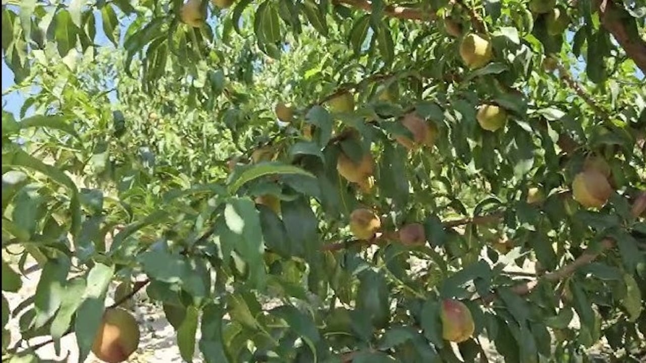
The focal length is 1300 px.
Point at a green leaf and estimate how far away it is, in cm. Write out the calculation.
Position in the image: (250, 236)
Opposite edges: (237, 198), (261, 289)
Size in the image = √((261 − 237)² + (289 − 198)²) = 94 px
Real size ≈ 11.5 cm
Distance = focal length × real size ÷ size in the image = 1300 × 11.5 ÷ 94 = 159.0 cm
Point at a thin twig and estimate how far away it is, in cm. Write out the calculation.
Position in the image: (115, 304)
Opposite edges: (30, 349), (149, 281)
Size in the image = √((149 − 30)² + (349 − 281)²) = 137 px
Real size ≈ 18.1 cm
Distance = focal length × real size ÷ size in the image = 1300 × 18.1 ÷ 137 = 171.8 cm
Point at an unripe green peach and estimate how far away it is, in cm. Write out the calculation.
Position in the image: (355, 168)
Opposite edges: (336, 167), (373, 169)
Size in the image = √((373 − 336)² + (169 − 167)²) = 37 px
Real size ≈ 6.1 cm
Distance = focal length × real size ÷ size in the image = 1300 × 6.1 ÷ 37 = 214.3 cm
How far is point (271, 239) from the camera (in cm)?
177.7
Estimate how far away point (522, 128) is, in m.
2.438
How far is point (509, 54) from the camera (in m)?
2.594
